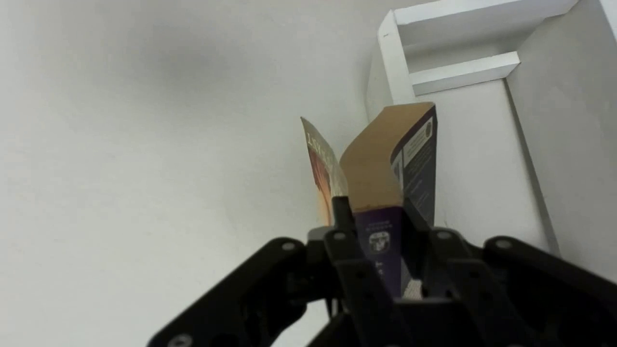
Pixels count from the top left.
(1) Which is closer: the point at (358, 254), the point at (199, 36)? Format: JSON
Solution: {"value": "point at (358, 254)"}
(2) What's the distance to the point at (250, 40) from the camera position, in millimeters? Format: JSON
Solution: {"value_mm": 565}
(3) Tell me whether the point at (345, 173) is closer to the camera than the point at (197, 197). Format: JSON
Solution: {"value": true}
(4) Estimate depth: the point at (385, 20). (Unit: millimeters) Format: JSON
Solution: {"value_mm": 362}
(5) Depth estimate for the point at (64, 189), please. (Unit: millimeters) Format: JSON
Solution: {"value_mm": 542}
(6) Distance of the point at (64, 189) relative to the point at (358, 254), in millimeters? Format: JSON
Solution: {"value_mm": 580}
